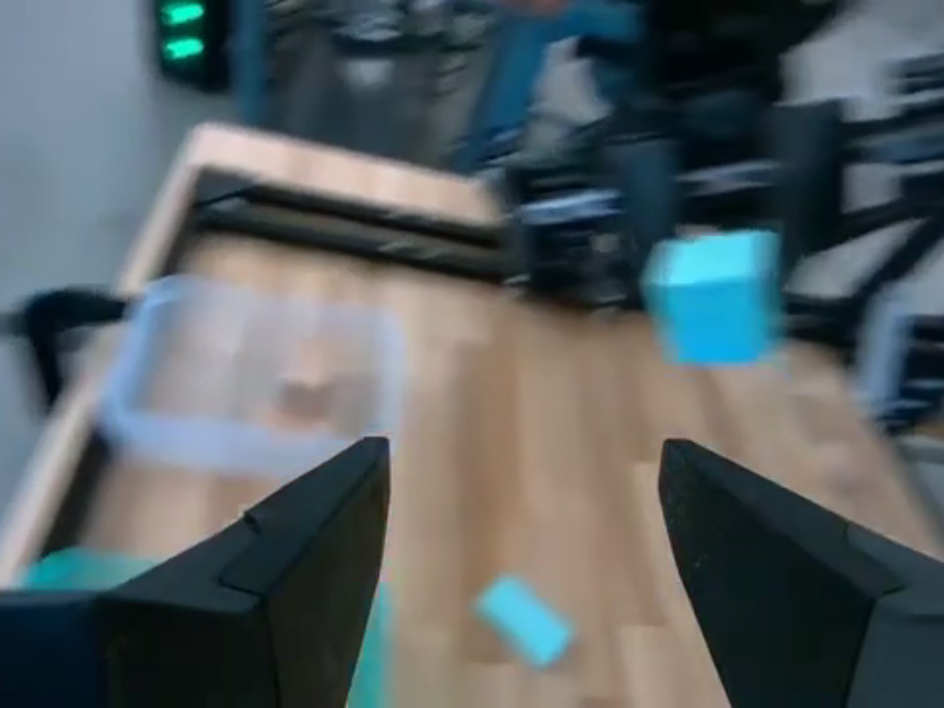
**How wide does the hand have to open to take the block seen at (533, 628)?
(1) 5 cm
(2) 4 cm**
(2) 4 cm

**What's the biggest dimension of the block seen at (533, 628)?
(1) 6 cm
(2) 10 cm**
(1) 6 cm

